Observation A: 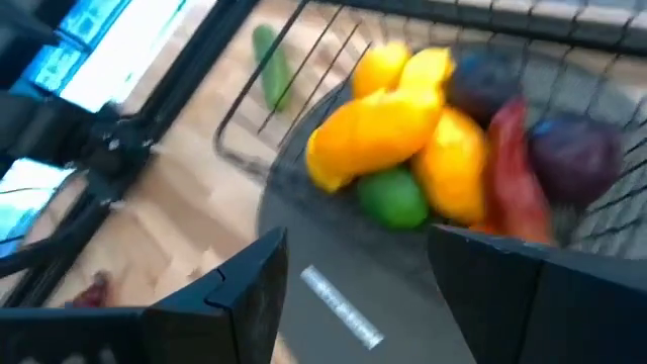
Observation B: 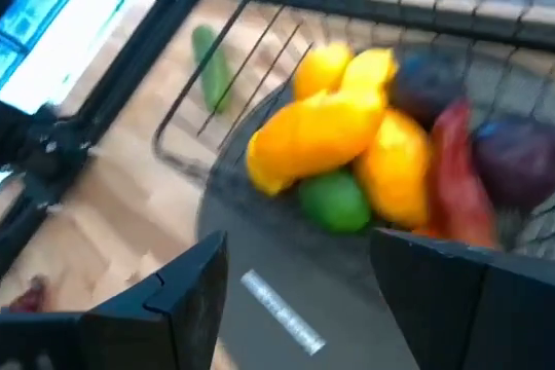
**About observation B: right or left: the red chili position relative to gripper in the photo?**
Right

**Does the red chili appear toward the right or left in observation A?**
Right

